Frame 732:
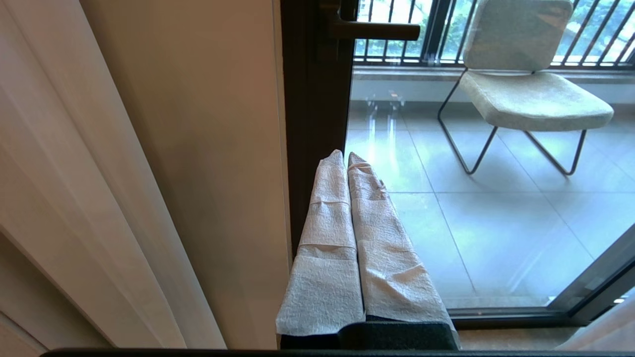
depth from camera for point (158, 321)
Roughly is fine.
Approximately 55 cm.
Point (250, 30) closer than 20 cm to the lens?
no
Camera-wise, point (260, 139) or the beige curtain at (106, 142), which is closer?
I'd say the beige curtain at (106, 142).
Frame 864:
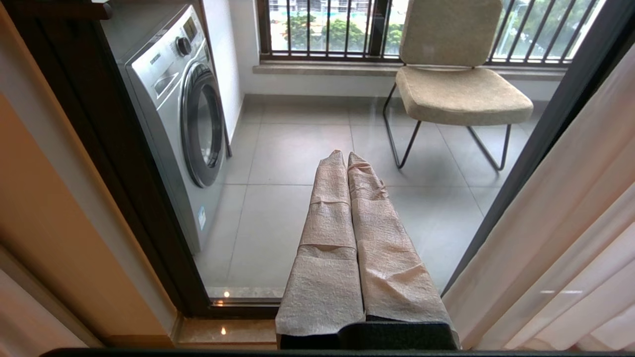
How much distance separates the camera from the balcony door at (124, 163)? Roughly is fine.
The balcony door at (124, 163) sits about 65 cm away.
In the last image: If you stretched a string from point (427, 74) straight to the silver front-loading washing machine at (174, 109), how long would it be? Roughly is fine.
Close to 130 cm.
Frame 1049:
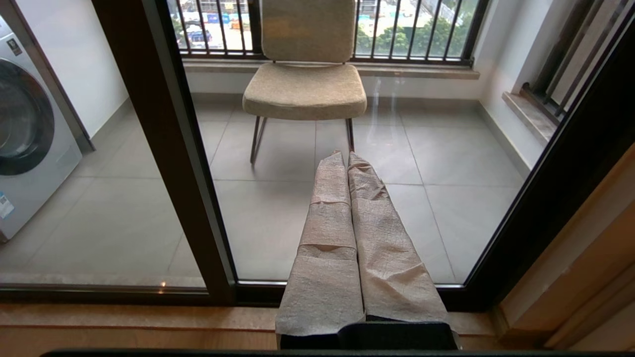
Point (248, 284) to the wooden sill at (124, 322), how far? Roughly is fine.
That's roughly 43 cm.
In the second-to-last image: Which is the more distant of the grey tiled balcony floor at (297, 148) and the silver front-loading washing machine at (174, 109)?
It's the grey tiled balcony floor.
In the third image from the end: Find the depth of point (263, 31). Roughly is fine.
Its depth is about 38 cm.
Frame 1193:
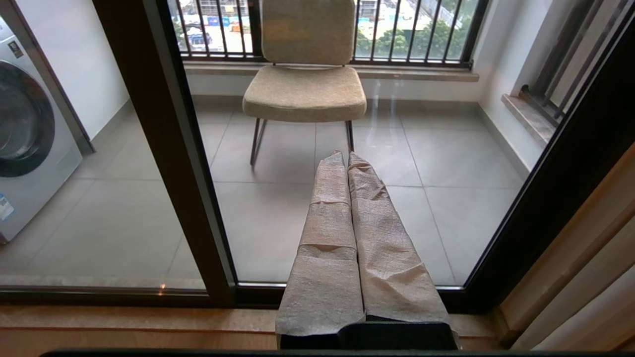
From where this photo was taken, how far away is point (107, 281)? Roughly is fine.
I'd estimate 120 cm.
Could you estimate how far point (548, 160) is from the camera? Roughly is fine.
72 cm.
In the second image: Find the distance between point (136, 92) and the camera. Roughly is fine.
I'd estimate 79 cm.
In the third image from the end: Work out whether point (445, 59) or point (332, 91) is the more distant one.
Looks like point (332, 91).
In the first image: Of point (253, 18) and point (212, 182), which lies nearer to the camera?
Point (253, 18) is nearer the lens.
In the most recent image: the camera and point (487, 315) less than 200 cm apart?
yes
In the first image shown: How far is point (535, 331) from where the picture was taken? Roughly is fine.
Point (535, 331) sits about 119 cm away.
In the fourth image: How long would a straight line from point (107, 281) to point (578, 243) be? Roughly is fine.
~147 cm
